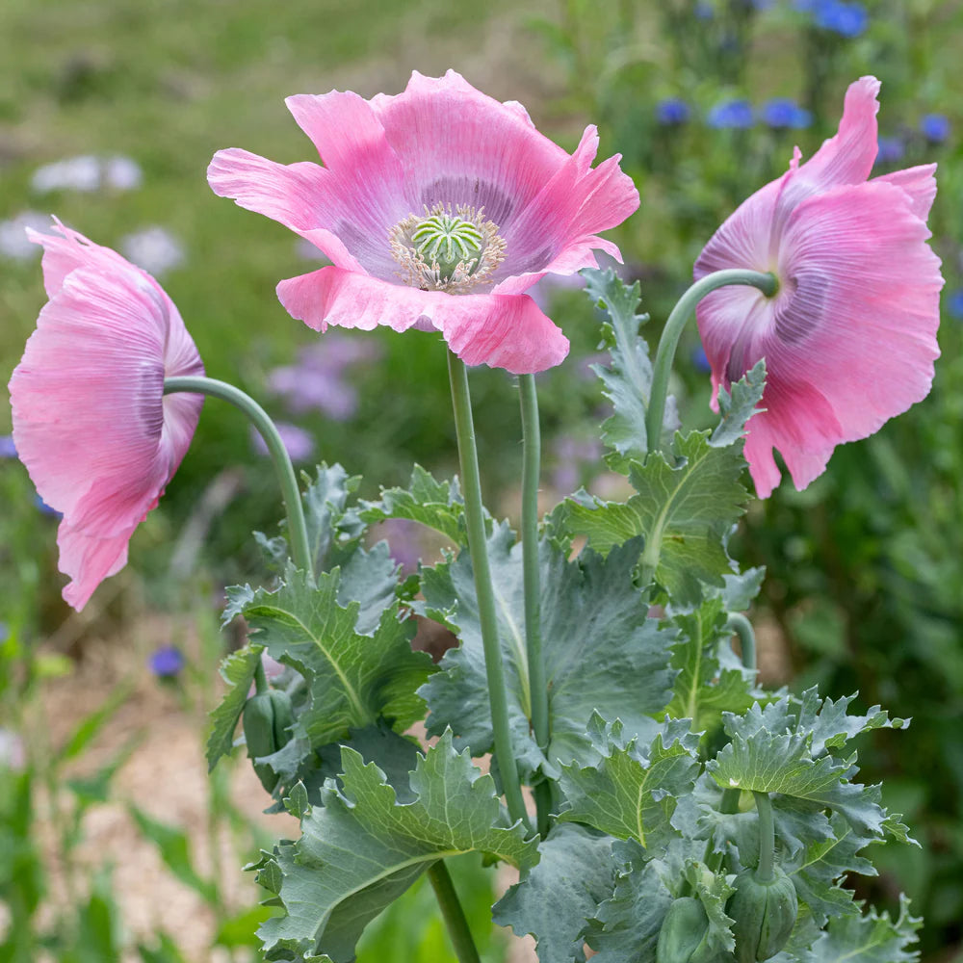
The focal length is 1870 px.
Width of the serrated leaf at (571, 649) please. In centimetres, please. 5.8
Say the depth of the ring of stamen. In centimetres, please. 46.6
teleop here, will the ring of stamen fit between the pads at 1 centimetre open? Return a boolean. False
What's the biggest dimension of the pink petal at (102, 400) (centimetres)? 8.7
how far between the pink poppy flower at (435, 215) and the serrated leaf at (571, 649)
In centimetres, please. 11.8
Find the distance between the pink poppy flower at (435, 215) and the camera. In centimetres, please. 47.9
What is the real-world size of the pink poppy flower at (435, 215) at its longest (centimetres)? 10.5
